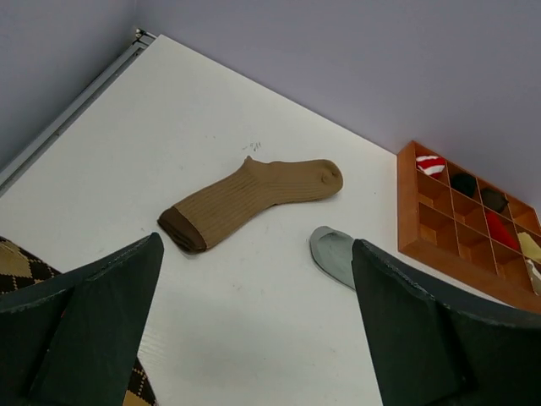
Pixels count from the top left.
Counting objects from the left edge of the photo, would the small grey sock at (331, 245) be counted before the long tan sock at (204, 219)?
no
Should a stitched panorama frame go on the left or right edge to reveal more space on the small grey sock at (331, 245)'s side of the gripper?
right
